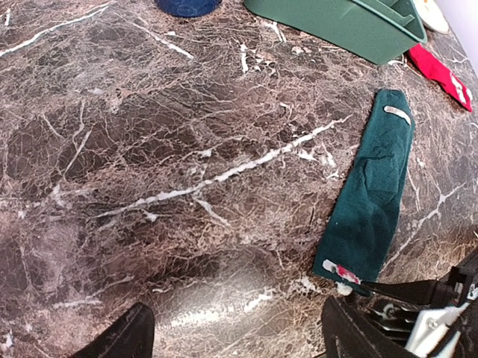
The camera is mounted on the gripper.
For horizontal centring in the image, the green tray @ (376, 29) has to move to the left.
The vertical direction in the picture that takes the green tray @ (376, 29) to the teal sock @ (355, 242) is down.
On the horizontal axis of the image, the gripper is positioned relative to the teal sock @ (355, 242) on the left.
